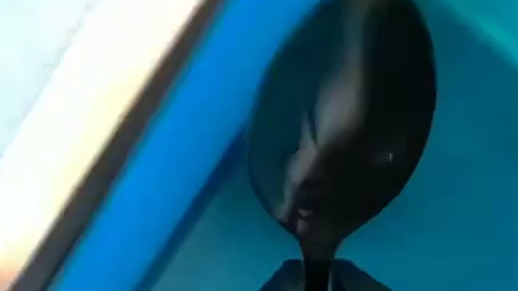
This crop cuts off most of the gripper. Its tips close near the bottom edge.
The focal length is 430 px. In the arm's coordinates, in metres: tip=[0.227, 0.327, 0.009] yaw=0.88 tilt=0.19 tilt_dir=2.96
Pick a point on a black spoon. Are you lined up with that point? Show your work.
Black spoon: at (341, 122)
Spot straight below the gripper: (320, 261)
Offset right in the image ~ 0.003 m
Offset up in the image ~ 0.039 m
Image right, in the arm's axes = (cos(yaw), sin(yaw)) = (cos(0.88), sin(0.88)) = (0.637, 0.771)
Image up, in the arm's axes = (-sin(yaw), cos(yaw)) = (-0.771, 0.637)
Move = offset right * image right + offset up * image up = 0.003 * (0.637, 0.771) + 0.039 * (-0.771, 0.637) = (-0.028, 0.027) m
Goal = tip + move = (0.227, 0.327) + (-0.028, 0.027) = (0.199, 0.354) m
Distance to move = sqrt((-0.028)**2 + 0.027**2) = 0.039 m
Lined up (within 0.02 m)? 0.039 >= 0.02, so no
